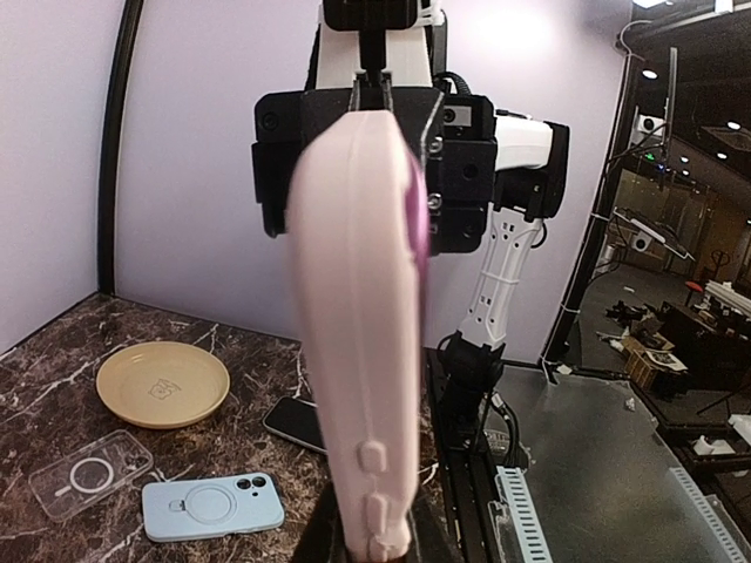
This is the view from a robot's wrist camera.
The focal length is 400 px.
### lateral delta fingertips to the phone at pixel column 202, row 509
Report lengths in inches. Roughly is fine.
Left by 7 inches.

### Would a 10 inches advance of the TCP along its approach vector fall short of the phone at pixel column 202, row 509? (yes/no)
No.

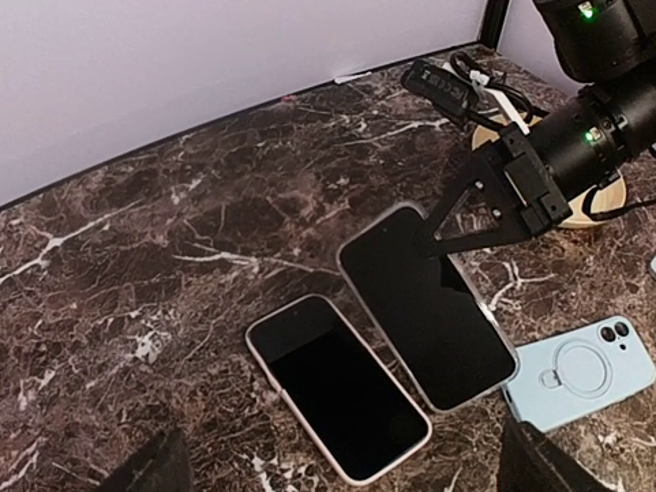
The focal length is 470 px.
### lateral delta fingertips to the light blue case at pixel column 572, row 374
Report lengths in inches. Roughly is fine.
Right by 8 inches.

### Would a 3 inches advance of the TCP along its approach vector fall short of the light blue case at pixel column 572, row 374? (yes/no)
Yes.

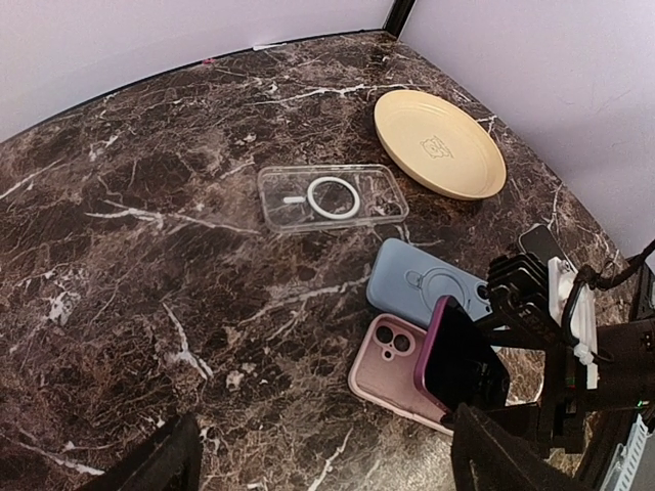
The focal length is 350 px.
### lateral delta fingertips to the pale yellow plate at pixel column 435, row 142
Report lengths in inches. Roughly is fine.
Right by 6 inches.

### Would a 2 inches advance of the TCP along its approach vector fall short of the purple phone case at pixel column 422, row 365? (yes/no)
Yes.

